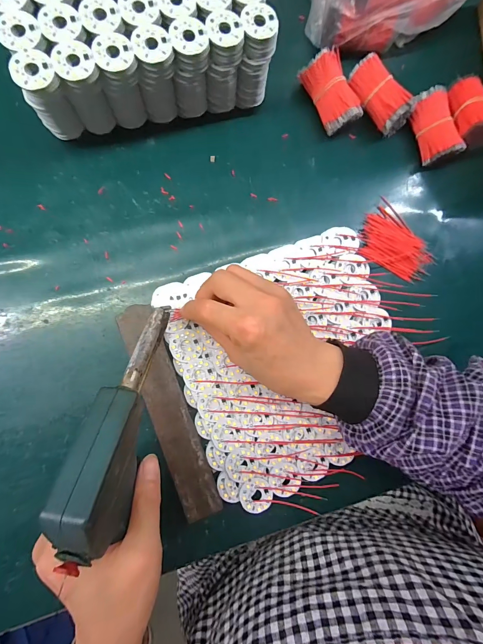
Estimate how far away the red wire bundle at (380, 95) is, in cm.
33.6
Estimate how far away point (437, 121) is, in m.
0.325
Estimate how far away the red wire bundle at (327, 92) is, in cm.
32.9
